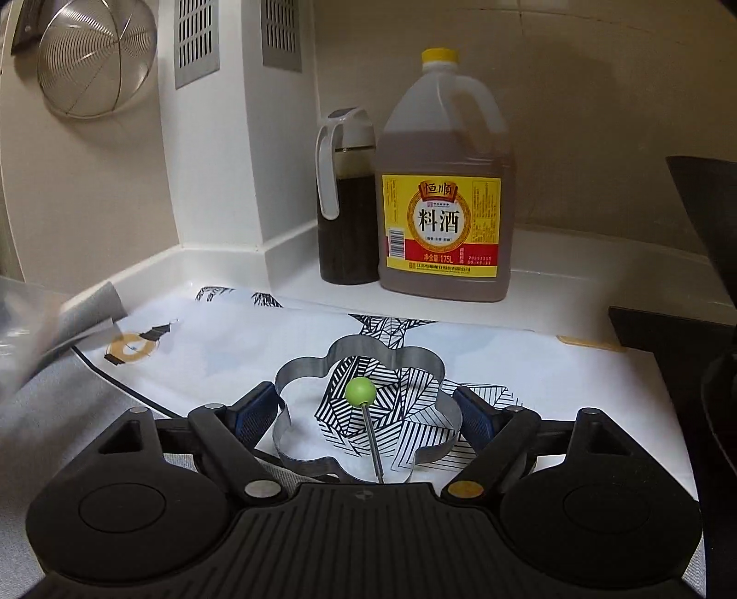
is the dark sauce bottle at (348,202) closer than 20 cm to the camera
No
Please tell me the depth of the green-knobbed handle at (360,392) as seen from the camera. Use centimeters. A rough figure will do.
13 cm
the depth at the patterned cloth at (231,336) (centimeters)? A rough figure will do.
27 cm
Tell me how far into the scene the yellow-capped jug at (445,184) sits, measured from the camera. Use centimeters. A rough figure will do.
29 cm
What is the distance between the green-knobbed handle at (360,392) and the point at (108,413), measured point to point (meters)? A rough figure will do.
0.19 m
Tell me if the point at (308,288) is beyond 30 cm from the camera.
Yes
